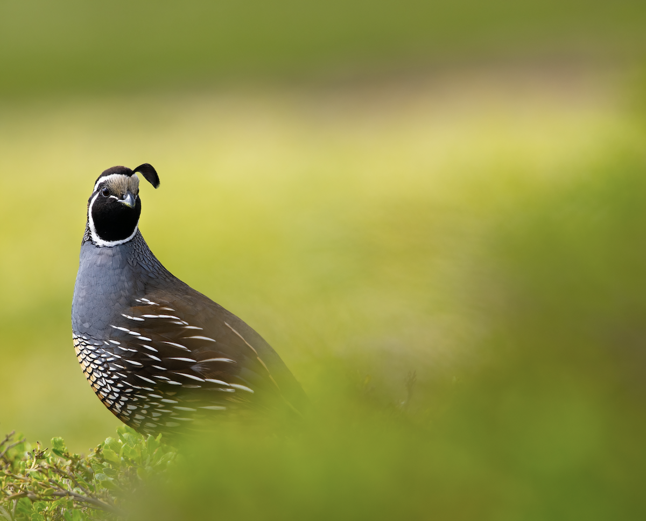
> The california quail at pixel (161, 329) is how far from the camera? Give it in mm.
About 624 mm from the camera.
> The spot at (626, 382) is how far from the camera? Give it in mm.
About 371 mm from the camera.
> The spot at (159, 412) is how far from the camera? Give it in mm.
About 598 mm from the camera.
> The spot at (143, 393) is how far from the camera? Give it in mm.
About 609 mm from the camera.
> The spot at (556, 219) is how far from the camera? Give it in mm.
About 428 mm from the camera.
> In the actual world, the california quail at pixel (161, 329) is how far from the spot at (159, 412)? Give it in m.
Best guess: 0.054 m.
